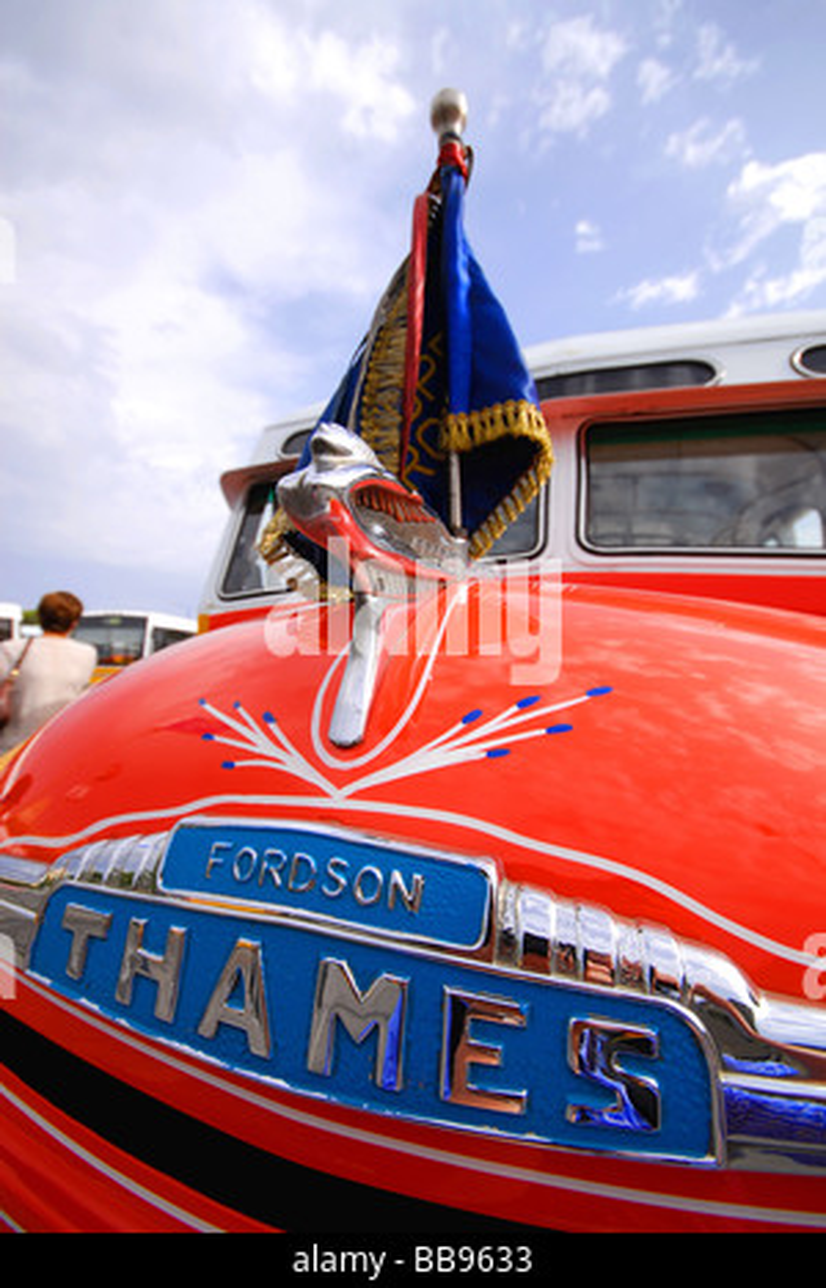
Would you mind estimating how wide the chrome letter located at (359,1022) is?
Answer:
6.2 centimetres
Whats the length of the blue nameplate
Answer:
17.5 centimetres
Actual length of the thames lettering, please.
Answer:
32.1 centimetres
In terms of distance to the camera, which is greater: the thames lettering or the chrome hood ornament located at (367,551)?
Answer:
The chrome hood ornament
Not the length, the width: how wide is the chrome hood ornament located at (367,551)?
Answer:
12.1 centimetres
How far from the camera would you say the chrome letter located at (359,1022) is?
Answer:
43.3 centimetres
